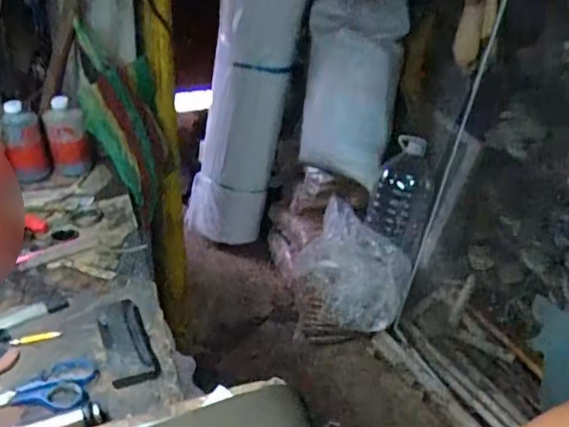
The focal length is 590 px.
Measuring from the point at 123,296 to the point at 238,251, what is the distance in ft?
4.47

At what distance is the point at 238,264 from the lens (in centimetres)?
221.8

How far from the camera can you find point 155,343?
0.77 meters

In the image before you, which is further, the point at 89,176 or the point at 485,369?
the point at 485,369

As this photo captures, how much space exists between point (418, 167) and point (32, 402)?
1367 millimetres

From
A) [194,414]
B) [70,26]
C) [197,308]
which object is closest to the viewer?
[194,414]

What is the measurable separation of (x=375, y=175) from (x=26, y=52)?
1070 mm

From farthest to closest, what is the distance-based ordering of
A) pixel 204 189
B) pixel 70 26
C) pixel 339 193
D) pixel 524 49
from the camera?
1. pixel 204 189
2. pixel 339 193
3. pixel 524 49
4. pixel 70 26

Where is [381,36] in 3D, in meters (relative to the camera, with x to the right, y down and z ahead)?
(0.289, -0.530, 1.769)

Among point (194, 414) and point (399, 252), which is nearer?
point (194, 414)

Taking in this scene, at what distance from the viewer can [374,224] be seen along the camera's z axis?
6.129 ft

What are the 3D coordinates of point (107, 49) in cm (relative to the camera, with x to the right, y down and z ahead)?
(-33.9, -31.4, 113.3)

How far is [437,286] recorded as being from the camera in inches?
74.09

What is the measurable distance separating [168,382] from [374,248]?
1.20m

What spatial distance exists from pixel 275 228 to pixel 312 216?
0.17 m

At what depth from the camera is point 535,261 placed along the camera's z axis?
1866 mm

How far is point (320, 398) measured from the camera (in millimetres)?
1748

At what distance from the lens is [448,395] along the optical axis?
173.8cm

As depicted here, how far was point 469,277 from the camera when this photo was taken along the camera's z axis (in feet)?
6.23

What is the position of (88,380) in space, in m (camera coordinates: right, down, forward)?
(-0.230, 0.196, 0.693)

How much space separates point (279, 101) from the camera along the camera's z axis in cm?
227.0

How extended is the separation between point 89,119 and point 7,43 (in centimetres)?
58.0

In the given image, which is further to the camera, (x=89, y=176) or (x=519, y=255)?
(x=519, y=255)
